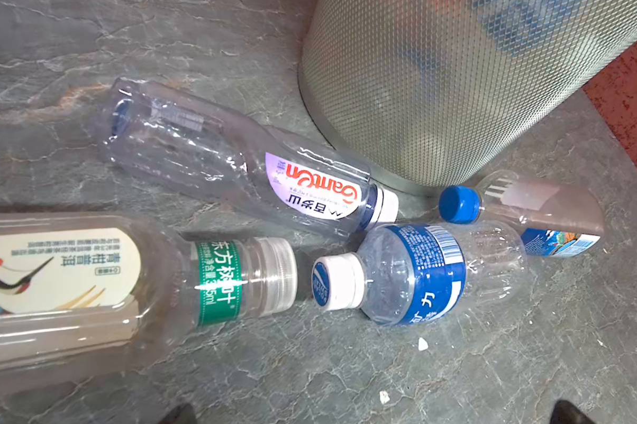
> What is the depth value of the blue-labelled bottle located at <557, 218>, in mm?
approximately 325 millimeters
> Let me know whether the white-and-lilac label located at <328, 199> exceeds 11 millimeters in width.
yep
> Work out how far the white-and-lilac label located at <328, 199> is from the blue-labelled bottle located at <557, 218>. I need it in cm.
approximately 22.0 centimeters
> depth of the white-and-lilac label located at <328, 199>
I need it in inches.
approximately 8.9 inches
